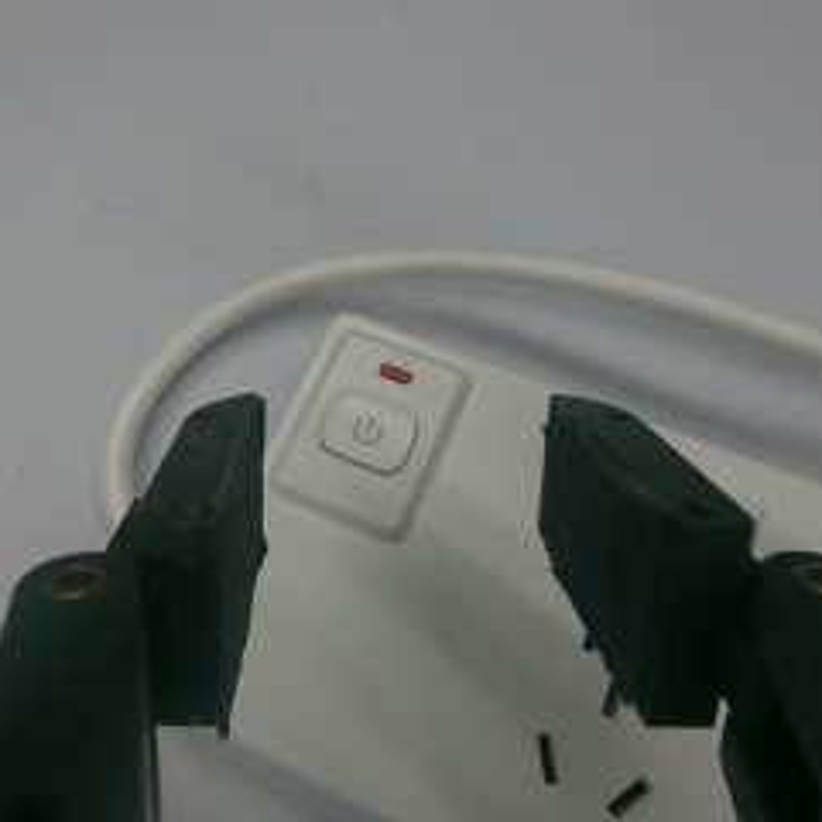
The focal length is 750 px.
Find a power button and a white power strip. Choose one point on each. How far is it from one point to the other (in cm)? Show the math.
Power button: at (368, 436), depth: about 14.6 cm
White power strip: at (426, 686), depth: about 12.9 cm
Gap in the image plane: about 4.4 cm
Depth gap = 14.6 - 12.9 = 1.7 cm
Distance = sqrt(gap in the image plane^2 + depth gap^2) = sqrt(4.4^2 + 1.7^2) = 4.7 cm
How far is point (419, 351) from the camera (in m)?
0.155
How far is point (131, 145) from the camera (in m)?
0.218
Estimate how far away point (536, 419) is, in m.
0.146
